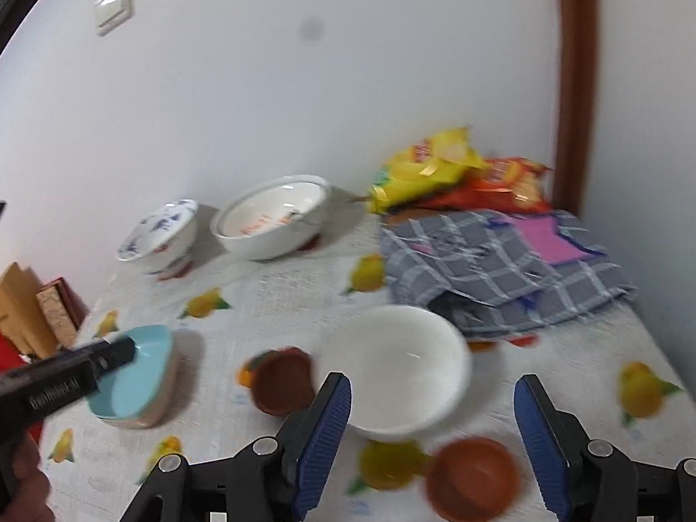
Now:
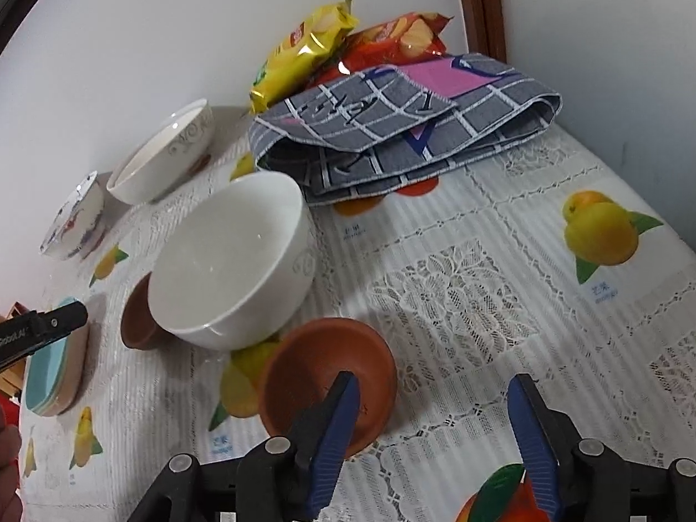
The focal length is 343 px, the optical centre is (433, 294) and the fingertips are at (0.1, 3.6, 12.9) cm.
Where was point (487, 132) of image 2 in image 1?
[581, 310]
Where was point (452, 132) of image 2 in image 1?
[553, 300]
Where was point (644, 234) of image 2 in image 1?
[666, 397]
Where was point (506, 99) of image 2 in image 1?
[595, 281]
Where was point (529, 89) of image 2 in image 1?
[613, 275]
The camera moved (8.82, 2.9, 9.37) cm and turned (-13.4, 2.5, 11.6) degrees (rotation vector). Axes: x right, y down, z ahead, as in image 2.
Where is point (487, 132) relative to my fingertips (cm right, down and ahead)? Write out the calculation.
Same point in image 1: (581, 310)
Lens distortion: too large to triangulate
Depth ≈ 23.1 cm
Right of the camera ≈ 4.0 cm
Down from the camera ≈ -12.0 cm
From the fingertips = (right, down, depth) − fingertips = (4.0, -12.0, 23.1) − (0.1, 3.6, 12.9) = (3.9, -15.6, 10.2) cm
Between the fingers? no
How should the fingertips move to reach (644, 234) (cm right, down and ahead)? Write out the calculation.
Same point in image 1: (666, 397)
Lens distortion: too large to triangulate
Depth ≈ 19.5 cm
Right of the camera ≈ 14.1 cm
Down from the camera ≈ -4.0 cm
From the fingertips = (right, down, depth) − fingertips = (14.1, -4.0, 19.5) − (0.1, 3.6, 12.9) = (14.0, -7.6, 6.6) cm
Between the fingers? no
